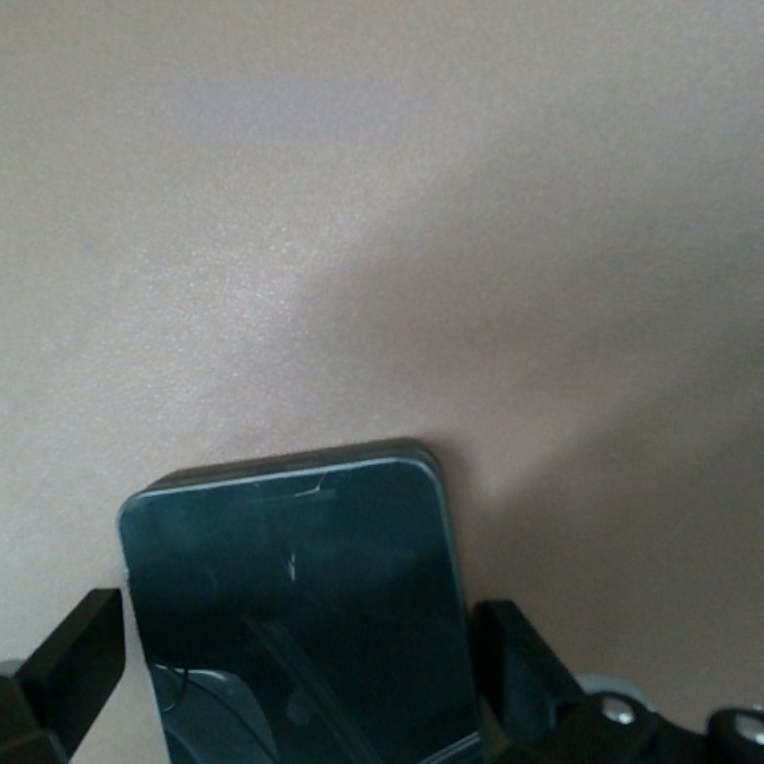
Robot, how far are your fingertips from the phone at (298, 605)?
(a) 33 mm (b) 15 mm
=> a
